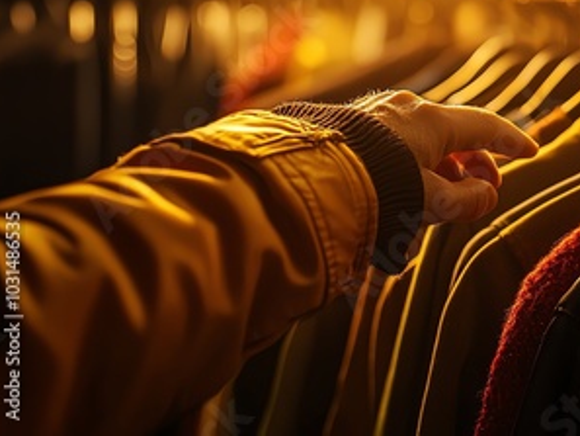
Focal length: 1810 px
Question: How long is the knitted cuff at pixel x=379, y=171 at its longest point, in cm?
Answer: 11.9 cm

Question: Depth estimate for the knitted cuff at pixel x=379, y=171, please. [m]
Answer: 1.221 m

